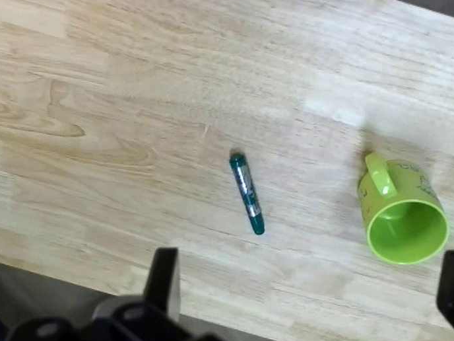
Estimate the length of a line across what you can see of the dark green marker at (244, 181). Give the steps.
True size ≈ 11.8 cm
Edge pixels: (234, 150), (262, 233)
Size in pixels = √((262 - 234)² + (233 - 150)²) = 88 px
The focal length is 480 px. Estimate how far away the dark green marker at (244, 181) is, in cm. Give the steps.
Distance = focal length × true size / size in pixels = 480 × 11.8 / 88 = 64.4 cm
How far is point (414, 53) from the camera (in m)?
0.514
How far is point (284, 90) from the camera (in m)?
0.553
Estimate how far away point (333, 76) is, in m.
0.538
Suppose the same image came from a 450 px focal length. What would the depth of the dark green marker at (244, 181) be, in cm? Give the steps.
Distance = focal length × true size / size in pixels = 450 × 11.8 / 88 = 60.3 cm
